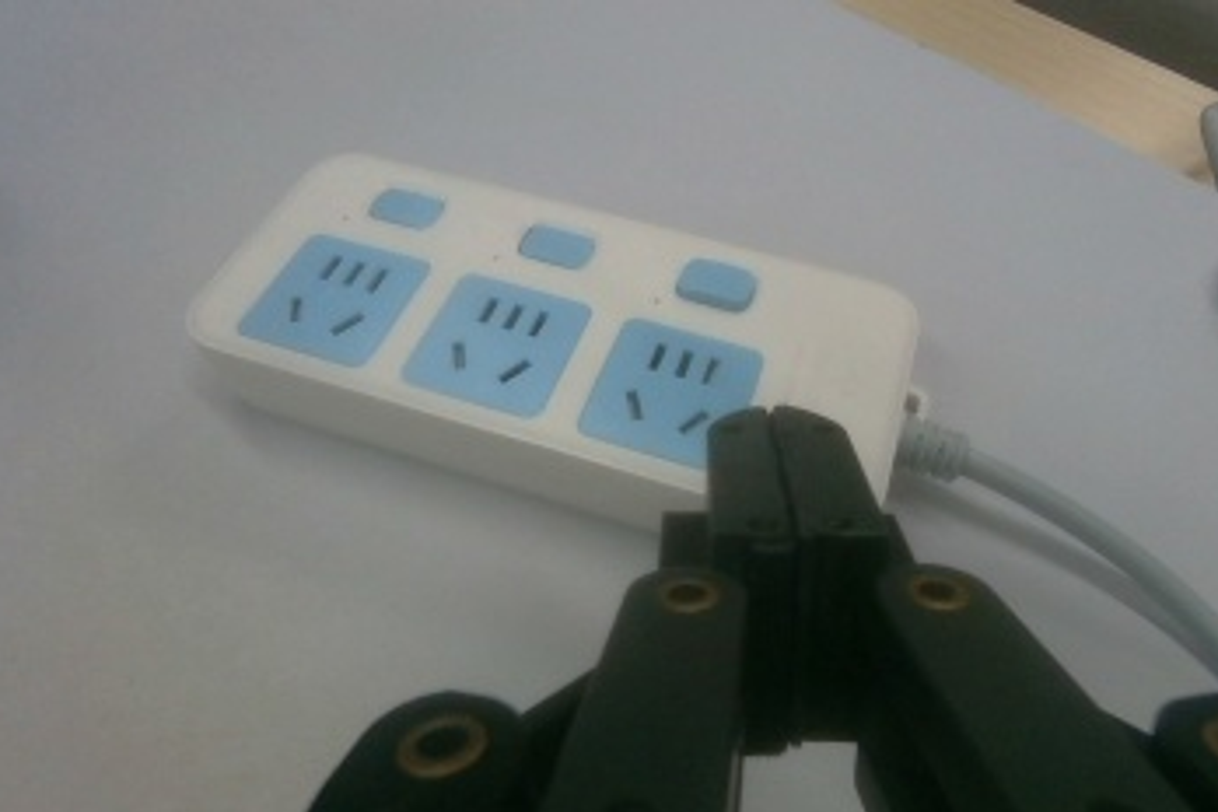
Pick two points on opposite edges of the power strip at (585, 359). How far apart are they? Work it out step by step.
Actual size ≈ 16.5 cm
Opposite edges: (224, 266), (895, 440)
Size in pixels = √((895 − 224)² + (440 − 266)²) = 693 px
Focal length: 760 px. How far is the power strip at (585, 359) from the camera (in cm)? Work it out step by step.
Depth = focal length × actual size / size in pixels = 760 × 16.5 / 693 = 18.1 cm
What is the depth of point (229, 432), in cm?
19.3
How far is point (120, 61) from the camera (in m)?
0.27
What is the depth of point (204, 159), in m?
0.24
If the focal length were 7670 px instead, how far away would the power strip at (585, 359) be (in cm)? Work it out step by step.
Depth = focal length × actual size / size in pixels = 7670 × 16.5 / 693 = 182.6 cm
